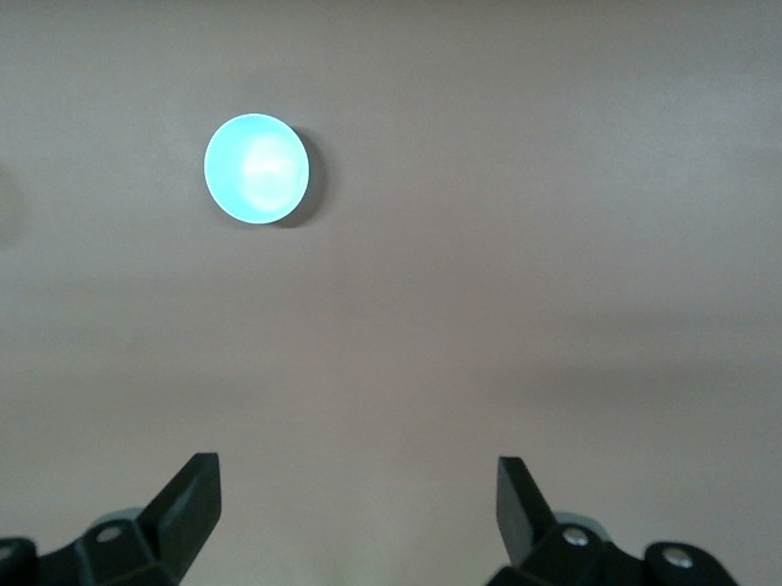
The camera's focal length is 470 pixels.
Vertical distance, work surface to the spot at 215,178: 3 cm
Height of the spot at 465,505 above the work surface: 0 cm
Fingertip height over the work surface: 43 cm
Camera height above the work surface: 58 cm
